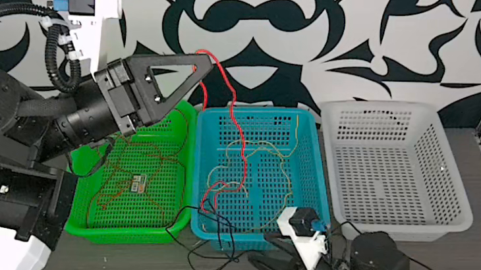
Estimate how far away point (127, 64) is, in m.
0.471
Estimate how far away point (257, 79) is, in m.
1.169
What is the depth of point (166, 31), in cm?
107.9
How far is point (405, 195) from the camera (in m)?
1.115
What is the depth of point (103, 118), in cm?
47.9
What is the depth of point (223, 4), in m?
1.028
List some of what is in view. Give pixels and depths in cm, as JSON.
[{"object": "white plastic basket", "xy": [394, 169], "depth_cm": 116.3}]
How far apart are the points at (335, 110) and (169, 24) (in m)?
0.424
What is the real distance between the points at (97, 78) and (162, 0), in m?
0.642
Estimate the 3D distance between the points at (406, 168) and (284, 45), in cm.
40.1
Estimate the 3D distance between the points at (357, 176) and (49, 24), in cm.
83.9
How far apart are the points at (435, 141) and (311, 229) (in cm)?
59.5
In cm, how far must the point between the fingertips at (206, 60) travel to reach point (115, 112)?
10.8
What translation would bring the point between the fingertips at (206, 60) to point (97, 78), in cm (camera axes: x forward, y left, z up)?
-4.9, 9.5, -2.8
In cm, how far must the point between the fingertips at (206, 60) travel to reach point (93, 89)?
11.4
